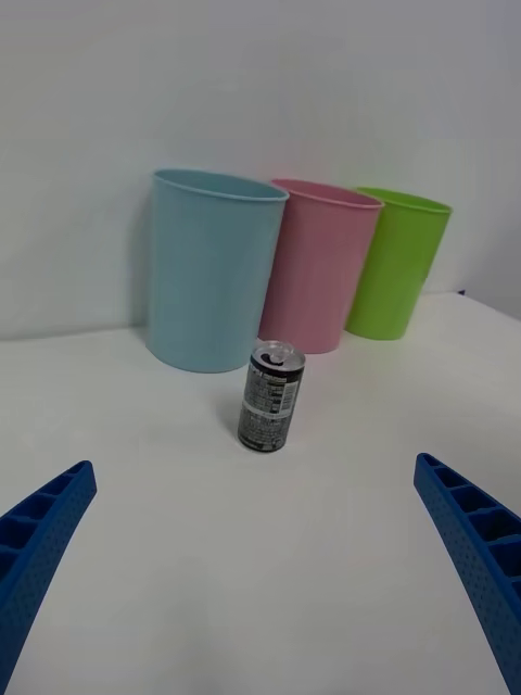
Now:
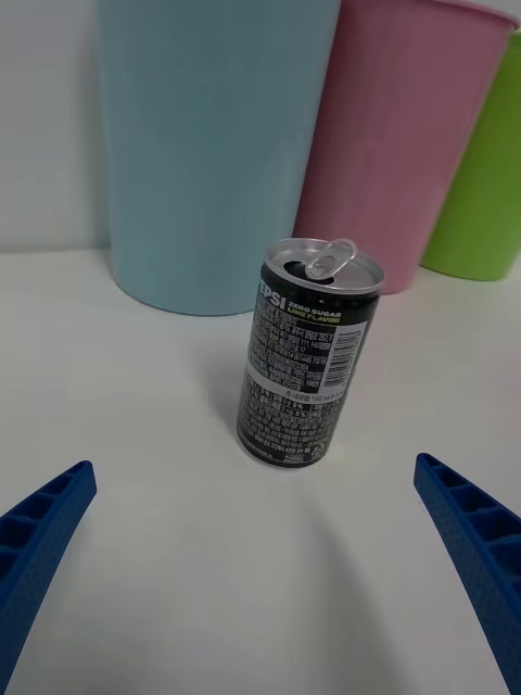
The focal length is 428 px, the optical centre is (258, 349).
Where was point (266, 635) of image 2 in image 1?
[259, 514]
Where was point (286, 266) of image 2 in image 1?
[261, 356]
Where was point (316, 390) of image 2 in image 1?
[277, 412]
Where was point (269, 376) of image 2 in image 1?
[255, 406]
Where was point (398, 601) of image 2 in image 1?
[315, 503]
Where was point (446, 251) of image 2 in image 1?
[361, 321]
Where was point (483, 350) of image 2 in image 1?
[377, 388]
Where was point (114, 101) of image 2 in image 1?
[163, 257]
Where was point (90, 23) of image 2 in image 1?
[140, 202]
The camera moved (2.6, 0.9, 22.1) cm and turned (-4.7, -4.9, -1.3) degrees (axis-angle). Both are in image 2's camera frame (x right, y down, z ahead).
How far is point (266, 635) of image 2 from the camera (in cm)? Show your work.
Match in image 1: (259, 514)
Lens distortion: small
Corrected for the turn = (259, 514) rotated by (4.7, 4.9, 1.3) degrees = (292, 476)
Shift in y = 476 − 635 = -159 px
Pixels from centre = 476 − 349 = 127 px
Depth = (focal length × move down − pixels from centre × move ahead) ÷ shift = (428 × 0.9 − 127 × 22.1) ÷ (-159) = (385.2 − 2806.7) ÷ (-159) = -2421.5 ÷ (-159) = 15.2 cm
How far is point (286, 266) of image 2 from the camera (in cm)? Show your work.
Match in image 1: (261, 356)
Lens distortion: small
Corrected for the turn = (261, 356) rotated by (4.7, 4.9, 1.3) degrees = (298, 321)
Shift in y = 321 − 266 = 55 px
Pixels from centre = 321 − 349 = -28 px
Depth = (focal length × move down − pixels from centre × move ahead) ÷ shift = (428 × 0.9 − (-28) × 22.1) ÷ 55 = (385.2 − (-618.8)) ÷ 55 = 1004 ÷ 55 = 18.3 cm
